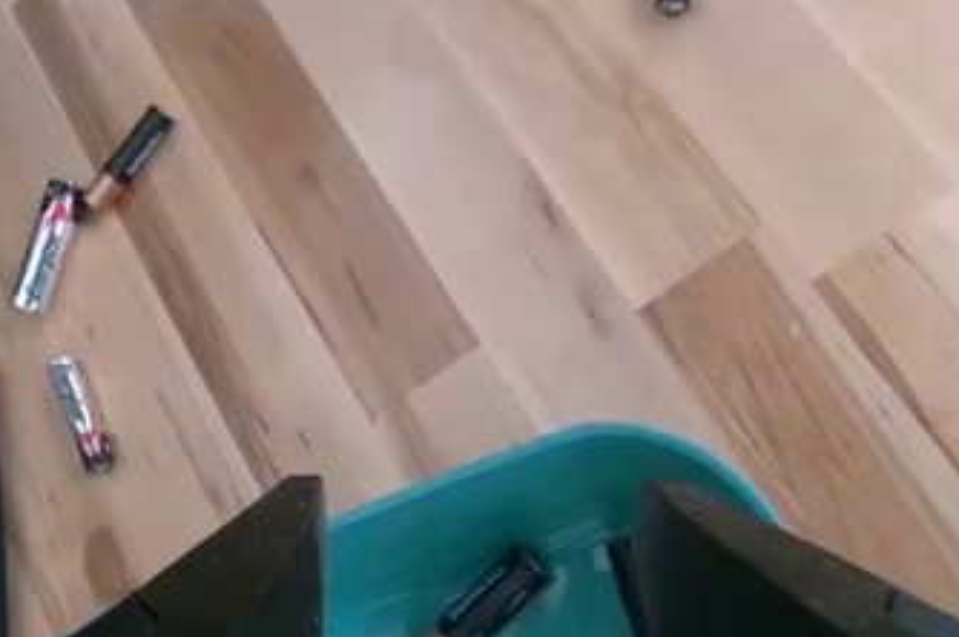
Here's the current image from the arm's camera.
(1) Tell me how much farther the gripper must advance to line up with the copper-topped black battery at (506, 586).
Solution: Roughly 13.2 cm.
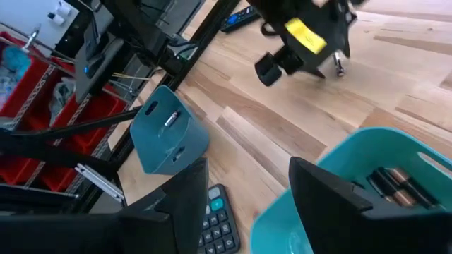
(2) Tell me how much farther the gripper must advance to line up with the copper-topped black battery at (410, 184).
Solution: Roughly 11.6 cm.
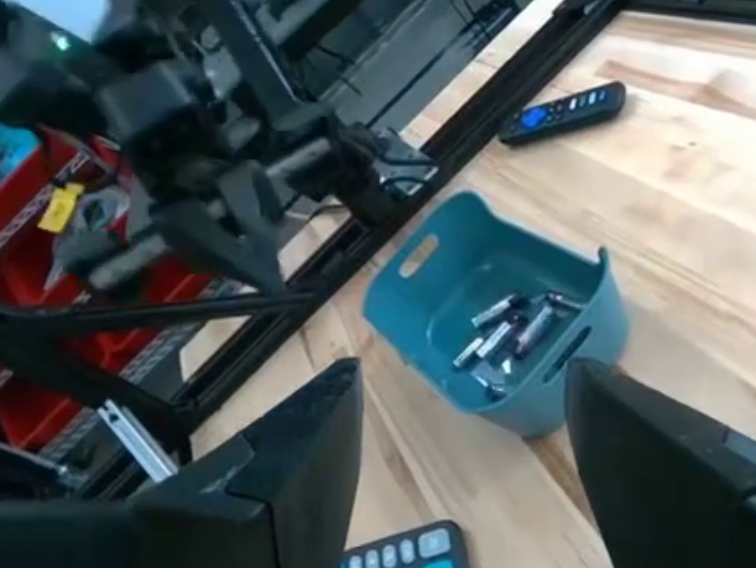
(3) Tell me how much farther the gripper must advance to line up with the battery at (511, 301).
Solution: Roughly 37.3 cm.
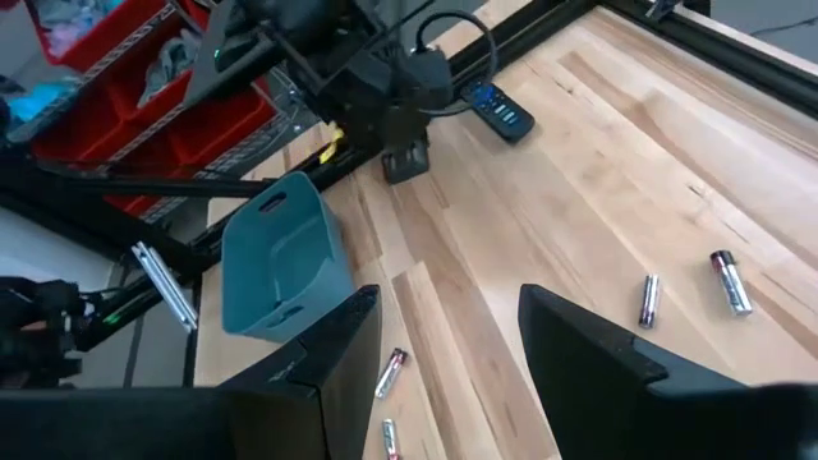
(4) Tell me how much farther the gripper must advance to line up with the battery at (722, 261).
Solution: Roughly 19.5 cm.
